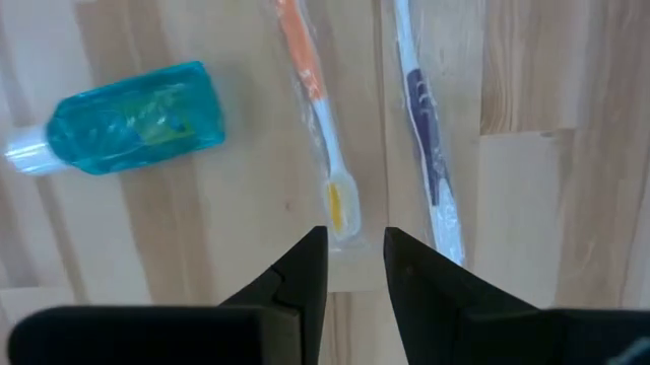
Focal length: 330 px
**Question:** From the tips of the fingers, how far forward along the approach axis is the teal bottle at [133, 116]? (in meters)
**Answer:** ~0.044 meters

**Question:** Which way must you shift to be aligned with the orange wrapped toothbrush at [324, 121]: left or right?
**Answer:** left

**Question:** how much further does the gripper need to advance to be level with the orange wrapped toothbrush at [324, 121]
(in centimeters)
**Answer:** ~5.8 centimeters

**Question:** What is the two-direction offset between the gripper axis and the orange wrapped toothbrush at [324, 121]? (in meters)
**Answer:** 0.011 meters left, 0.029 meters up

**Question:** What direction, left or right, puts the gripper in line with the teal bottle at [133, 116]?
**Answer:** left

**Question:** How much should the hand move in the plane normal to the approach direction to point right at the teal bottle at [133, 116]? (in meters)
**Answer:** 0.092 meters left, 0.034 meters up

